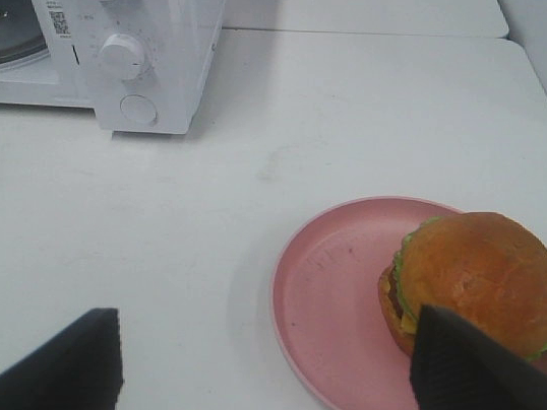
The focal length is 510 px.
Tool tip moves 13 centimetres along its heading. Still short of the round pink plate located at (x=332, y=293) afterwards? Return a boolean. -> True
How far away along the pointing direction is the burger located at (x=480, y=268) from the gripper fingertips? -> 6.4 inches
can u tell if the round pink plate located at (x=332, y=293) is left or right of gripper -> Right
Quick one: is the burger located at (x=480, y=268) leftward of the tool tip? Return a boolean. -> False
